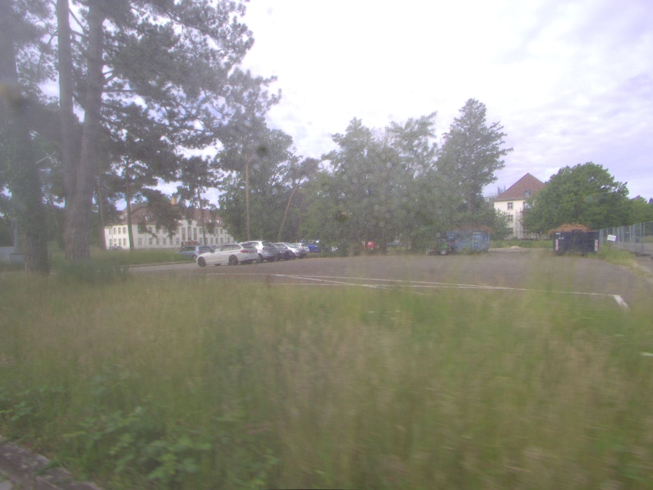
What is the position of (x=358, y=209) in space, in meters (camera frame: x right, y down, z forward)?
(2.33, -2.51, 29.71)

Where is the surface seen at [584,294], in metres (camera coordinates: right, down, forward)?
(2.67, 0.49, 4.26)

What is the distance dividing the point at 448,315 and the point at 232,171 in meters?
16.4

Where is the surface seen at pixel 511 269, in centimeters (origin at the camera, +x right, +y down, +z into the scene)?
(768, 100, 1700)

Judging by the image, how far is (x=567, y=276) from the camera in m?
3.88

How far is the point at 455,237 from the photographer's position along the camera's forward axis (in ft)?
100

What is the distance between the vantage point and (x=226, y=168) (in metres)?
18.7

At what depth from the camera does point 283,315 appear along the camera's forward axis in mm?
5871

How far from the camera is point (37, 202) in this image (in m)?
13.3

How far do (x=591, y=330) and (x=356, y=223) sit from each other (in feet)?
93.7

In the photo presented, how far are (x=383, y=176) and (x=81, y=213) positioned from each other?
1945 centimetres

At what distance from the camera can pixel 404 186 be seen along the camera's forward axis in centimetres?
3080

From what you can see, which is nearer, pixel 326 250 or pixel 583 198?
pixel 326 250

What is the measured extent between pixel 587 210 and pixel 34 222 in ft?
246

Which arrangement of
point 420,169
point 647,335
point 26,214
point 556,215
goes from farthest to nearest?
point 556,215 > point 420,169 > point 26,214 > point 647,335

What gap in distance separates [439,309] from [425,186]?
26.0 m

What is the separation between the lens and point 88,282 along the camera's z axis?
10722mm

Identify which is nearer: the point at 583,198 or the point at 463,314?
the point at 463,314

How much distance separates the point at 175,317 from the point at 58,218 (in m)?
81.8

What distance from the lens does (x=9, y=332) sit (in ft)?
16.5

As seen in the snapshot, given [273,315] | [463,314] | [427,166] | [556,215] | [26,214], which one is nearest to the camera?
[463,314]

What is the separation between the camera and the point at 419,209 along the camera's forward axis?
27911 millimetres
